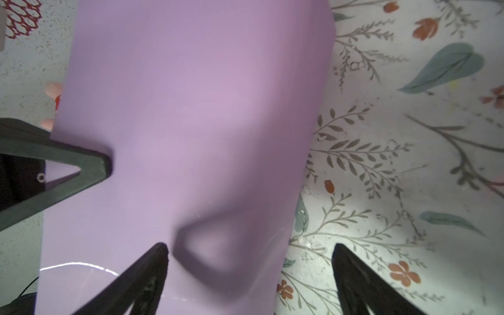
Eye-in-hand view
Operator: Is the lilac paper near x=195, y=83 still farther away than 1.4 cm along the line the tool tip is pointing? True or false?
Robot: True
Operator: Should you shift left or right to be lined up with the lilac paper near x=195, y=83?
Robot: Left
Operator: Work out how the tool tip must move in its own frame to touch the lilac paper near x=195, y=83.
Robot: Left 2.9 cm, up 7.8 cm, forward 3.2 cm
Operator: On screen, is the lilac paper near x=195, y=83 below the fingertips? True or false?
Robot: False
